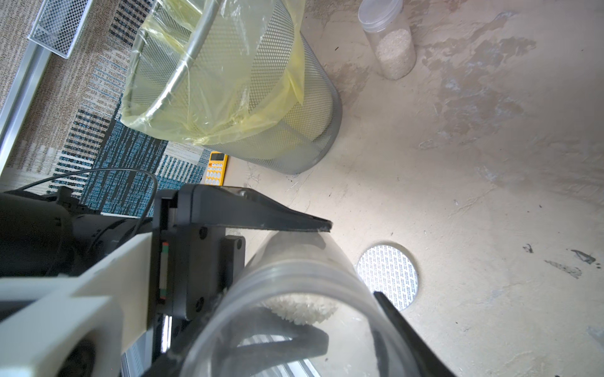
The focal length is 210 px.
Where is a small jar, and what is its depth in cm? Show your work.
Location: (382, 19)
Opposite edges: (369, 42), (410, 31)
Span in the image = √((410 - 369)² + (42 - 31)²) = 42 px
Physical span ≈ 5.8 cm
Depth = focal length × physical span / span in the image = 210 × 5.8 / 42 = 29.0 cm
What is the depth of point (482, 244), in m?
0.256
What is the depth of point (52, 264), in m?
0.123
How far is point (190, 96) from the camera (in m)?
0.214
